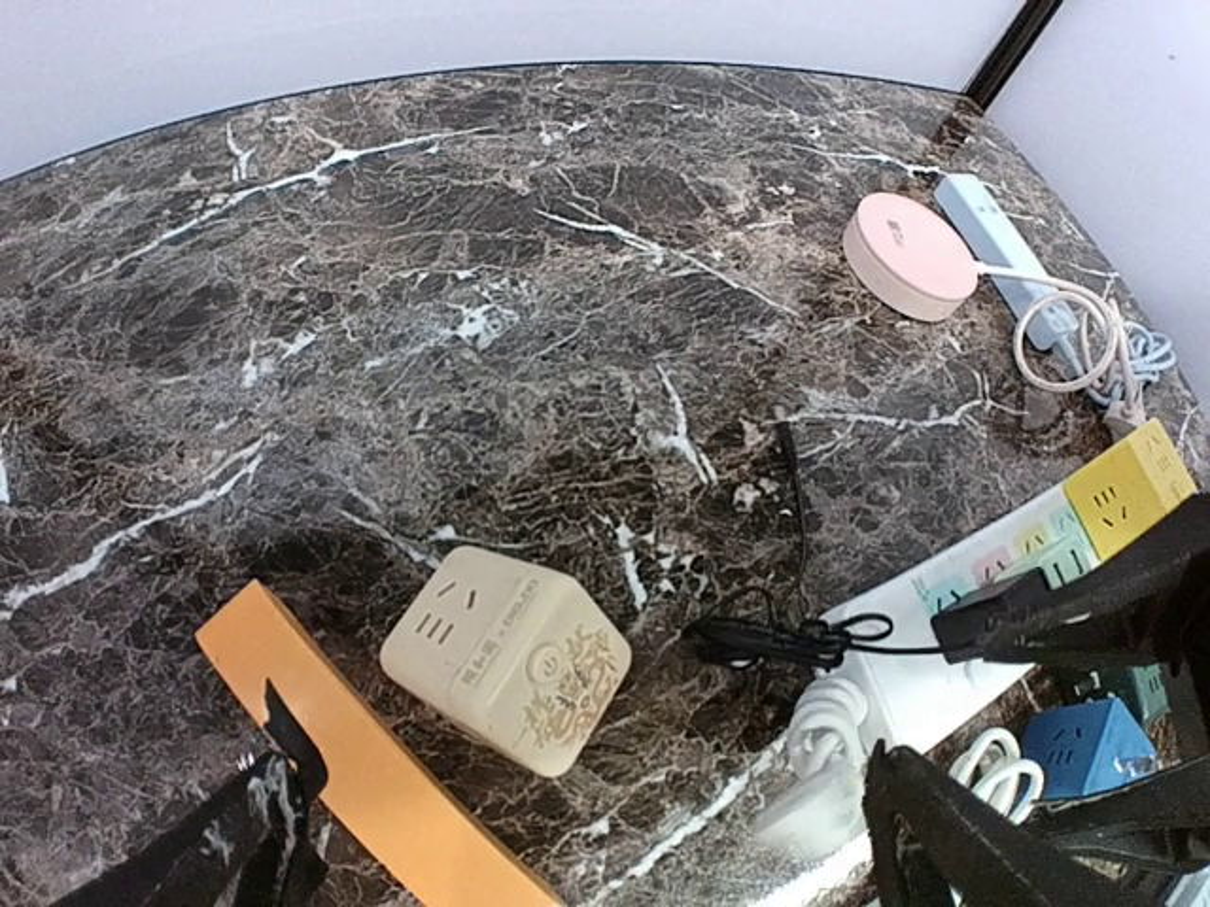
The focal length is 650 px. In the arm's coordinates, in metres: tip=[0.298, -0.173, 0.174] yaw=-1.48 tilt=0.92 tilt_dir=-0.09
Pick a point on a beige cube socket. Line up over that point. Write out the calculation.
Beige cube socket: pixel (501, 643)
Spot straight below the gripper: (510, 783)
Error right in the image: about -0.010 m
Error up in the image: about 0.042 m
Image right, in the arm's axes = (cos(yaw), sin(yaw)) = (cos(-1.48), sin(-1.48)) = (0.091, -0.996)
Image up, in the arm's axes = (-sin(yaw), cos(yaw)) = (0.996, 0.091)
Move = error right * image right + error up * image up = -0.010 * (0.091, -0.996) + 0.042 * (0.996, 0.091) = (0.041, 0.014) m
Goal = tip + move = (0.298, -0.173) + (0.041, 0.014) = (0.339, -0.159) m
Length of the move = sqrt(0.041^2 + 0.014^2) = 0.043 m
Lined up before the move (within 0.02 m)? 0.043 >= 0.02, so no
